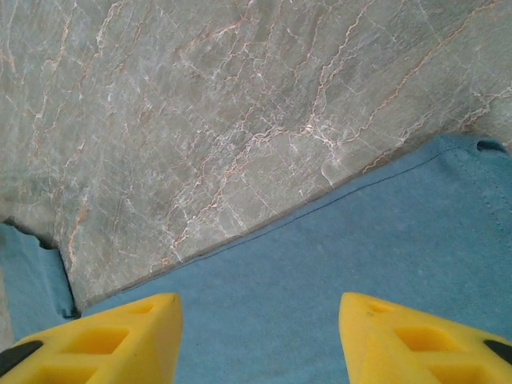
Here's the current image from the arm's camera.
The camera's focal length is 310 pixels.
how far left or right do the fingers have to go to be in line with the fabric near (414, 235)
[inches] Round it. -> 3 in right
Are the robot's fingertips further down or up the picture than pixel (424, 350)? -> up
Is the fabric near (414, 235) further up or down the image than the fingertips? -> up
